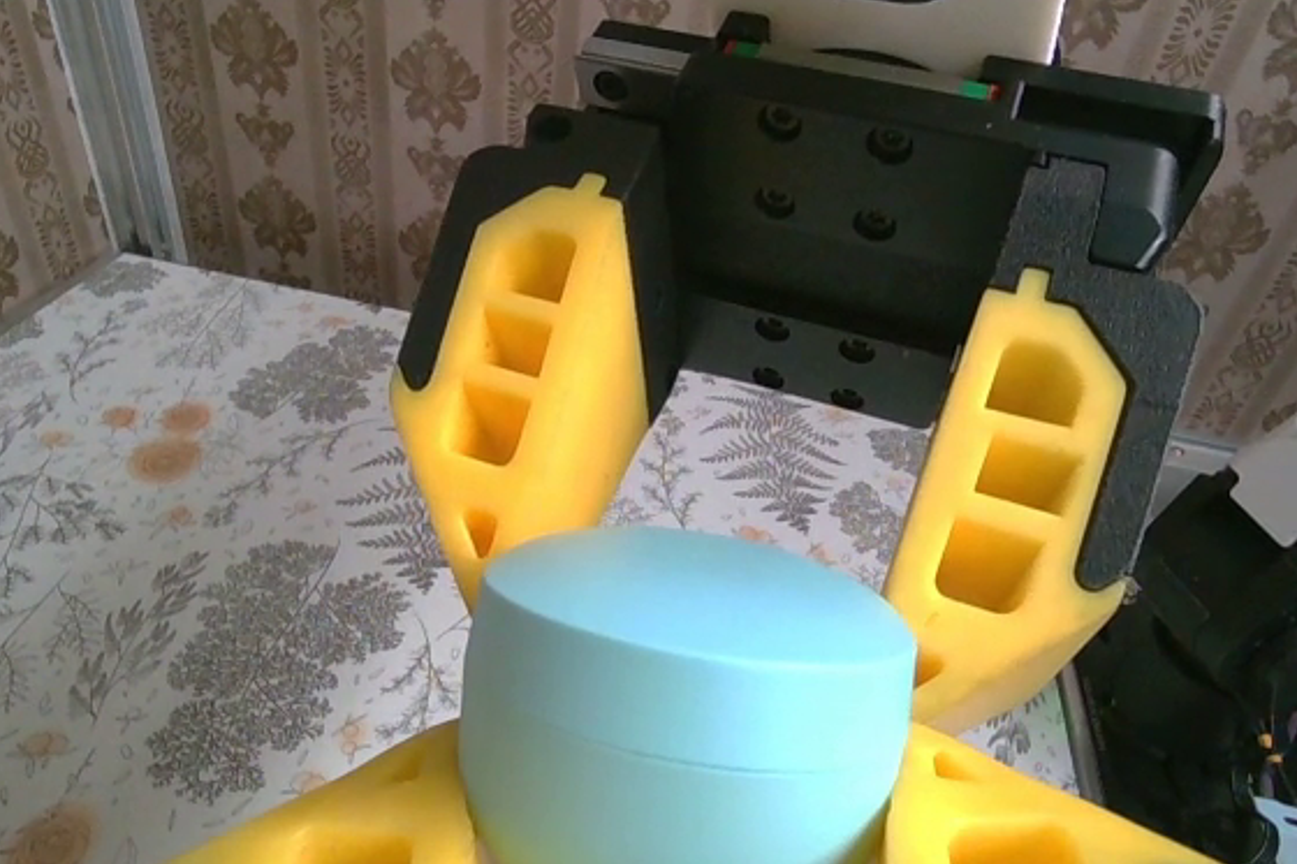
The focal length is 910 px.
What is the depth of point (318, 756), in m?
0.403
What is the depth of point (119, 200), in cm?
73.3
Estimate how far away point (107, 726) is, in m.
0.401
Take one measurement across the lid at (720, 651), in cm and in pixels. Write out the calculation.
Real size ≈ 3.6 cm
Opposite edges: (477, 608), (910, 686)
Size in pixels = √((910 - 477)² + (686 - 608)²) = 440 px
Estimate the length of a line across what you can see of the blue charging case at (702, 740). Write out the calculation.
Real size ≈ 3.6 cm
Opposite edges: (463, 684), (892, 785)
Size in pixels = √((892 - 463)² + (785 - 684)²) = 441 px
